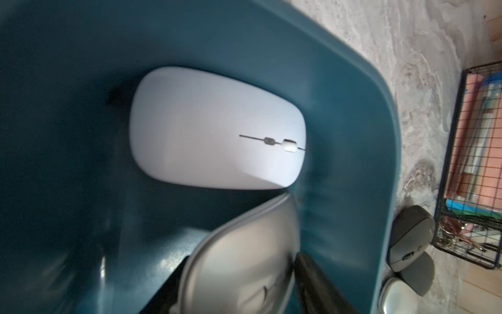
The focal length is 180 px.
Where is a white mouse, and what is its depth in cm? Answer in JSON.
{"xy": [215, 133], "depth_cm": 9.1}
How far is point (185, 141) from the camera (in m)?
0.087
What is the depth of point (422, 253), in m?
0.268
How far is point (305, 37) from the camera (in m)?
0.065
